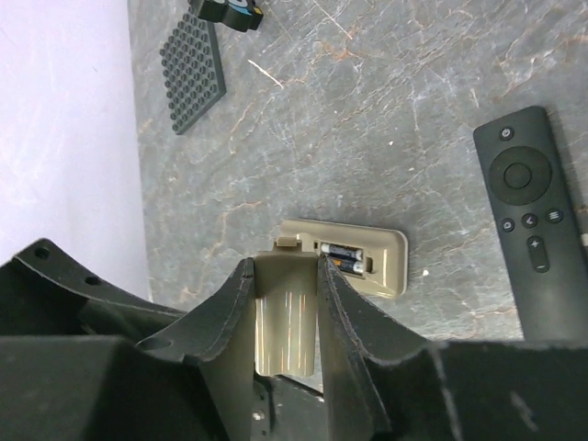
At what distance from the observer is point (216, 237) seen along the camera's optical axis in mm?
498

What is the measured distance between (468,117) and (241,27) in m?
0.24

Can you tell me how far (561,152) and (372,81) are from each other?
0.462 ft

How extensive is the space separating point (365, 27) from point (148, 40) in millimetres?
441

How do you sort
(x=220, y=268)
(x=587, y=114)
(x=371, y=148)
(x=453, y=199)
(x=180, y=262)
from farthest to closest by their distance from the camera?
(x=180, y=262)
(x=220, y=268)
(x=371, y=148)
(x=453, y=199)
(x=587, y=114)

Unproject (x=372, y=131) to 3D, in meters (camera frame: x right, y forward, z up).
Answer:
(0.060, 0.304, 0.068)

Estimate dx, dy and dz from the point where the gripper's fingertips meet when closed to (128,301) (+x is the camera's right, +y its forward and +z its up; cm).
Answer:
(-8.3, 5.4, -2.4)

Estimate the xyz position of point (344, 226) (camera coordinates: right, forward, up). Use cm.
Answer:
(4.0, 31.6, -0.5)

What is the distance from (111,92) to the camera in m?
0.70

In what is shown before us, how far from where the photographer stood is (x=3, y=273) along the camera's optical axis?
20.5 cm

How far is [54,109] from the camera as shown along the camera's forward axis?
25.34 inches

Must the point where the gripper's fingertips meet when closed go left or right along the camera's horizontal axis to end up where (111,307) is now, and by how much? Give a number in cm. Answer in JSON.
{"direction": "left", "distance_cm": 9.1}

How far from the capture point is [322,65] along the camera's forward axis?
0.34 metres

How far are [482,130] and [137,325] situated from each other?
8.62 inches

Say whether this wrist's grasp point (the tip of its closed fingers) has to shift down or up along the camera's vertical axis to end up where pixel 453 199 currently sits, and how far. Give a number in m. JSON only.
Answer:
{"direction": "up", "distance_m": 0.031}

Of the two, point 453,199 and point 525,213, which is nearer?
point 525,213

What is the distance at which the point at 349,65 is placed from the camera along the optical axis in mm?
317

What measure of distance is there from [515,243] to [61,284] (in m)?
0.25

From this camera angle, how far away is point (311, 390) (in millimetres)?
382

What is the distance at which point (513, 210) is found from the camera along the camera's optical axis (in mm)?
221

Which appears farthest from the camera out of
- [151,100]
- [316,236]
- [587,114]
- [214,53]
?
[151,100]

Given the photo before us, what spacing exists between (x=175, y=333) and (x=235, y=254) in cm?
38.9

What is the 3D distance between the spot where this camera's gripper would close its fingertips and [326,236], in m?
0.18

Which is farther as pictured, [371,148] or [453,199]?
[371,148]

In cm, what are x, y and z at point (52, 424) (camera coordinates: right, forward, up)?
(-1.8, 3.0, -1.6)

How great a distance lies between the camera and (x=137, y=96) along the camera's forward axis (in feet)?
2.19

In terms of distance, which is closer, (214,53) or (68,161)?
(214,53)
